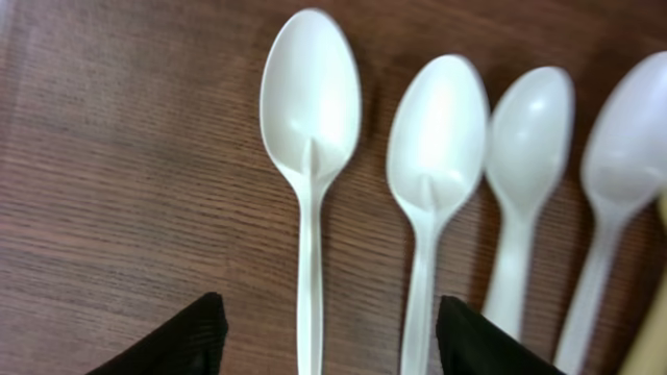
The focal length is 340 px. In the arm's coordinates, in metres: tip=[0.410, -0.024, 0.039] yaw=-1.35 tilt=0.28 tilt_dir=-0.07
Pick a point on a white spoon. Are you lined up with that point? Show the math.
White spoon: pixel (311, 93)
Spot straight below the gripper: (321, 251)
Error right in the picture: about -0.004 m
Error up in the picture: about 0.063 m
Picture right, in the arm's axes = (cos(yaw), sin(yaw)) = (cos(-1.35), sin(-1.35)) = (0.219, -0.976)
Picture up, in the arm's axes = (-sin(yaw), cos(yaw)) = (0.976, 0.219)
Move = error right * picture right + error up * picture up = -0.004 * (0.219, -0.976) + 0.063 * (0.976, 0.219) = (0.061, 0.018) m
Goal = tip + move = (0.410, -0.024) + (0.061, 0.018) = (0.471, -0.006) m
Length of the move = sqrt(0.061^2 + 0.018^2) = 0.064 m
Lined up (within 0.02 m)? 0.064 >= 0.02, so no
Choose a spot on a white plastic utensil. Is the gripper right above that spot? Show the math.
White plastic utensil: pixel (534, 113)
Spot straight below the gripper: (321, 251)
Error right in the picture: about 0.078 m
Error up in the picture: about 0.057 m
Picture right, in the arm's axes = (cos(yaw), sin(yaw)) = (cos(-1.35), sin(-1.35)) = (0.219, -0.976)
Picture up, in the arm's axes = (-sin(yaw), cos(yaw)) = (0.976, 0.219)
Move = error right * picture right + error up * picture up = 0.078 * (0.219, -0.976) + 0.057 * (0.976, 0.219) = (0.073, -0.064) m
Goal = tip + move = (0.410, -0.024) + (0.073, -0.064) = (0.483, -0.088) m
Length of the move = sqrt(0.073^2 + (-0.064)^2) = 0.097 m
Lined up (within 0.02 m)? 0.097 >= 0.02, so no
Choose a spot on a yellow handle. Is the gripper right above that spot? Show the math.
Yellow handle: pixel (644, 358)
Spot straight below the gripper: (321, 251)
Error right in the picture: about 0.143 m
Error up in the picture: about -0.048 m
Picture right, in the arm's axes = (cos(yaw), sin(yaw)) = (cos(-1.35), sin(-1.35)) = (0.219, -0.976)
Picture up, in the arm's axes = (-sin(yaw), cos(yaw)) = (0.976, 0.219)
Move = error right * picture right + error up * picture up = 0.143 * (0.219, -0.976) + (-0.048) * (0.976, 0.219) = (-0.016, -0.150) m
Goal = tip + move = (0.410, -0.024) + (-0.016, -0.150) = (0.394, -0.174) m
Length of the move = sqrt((-0.016)^2 + (-0.150)^2) = 0.151 m
Lined up (within 0.02 m)? 0.151 >= 0.02, so no
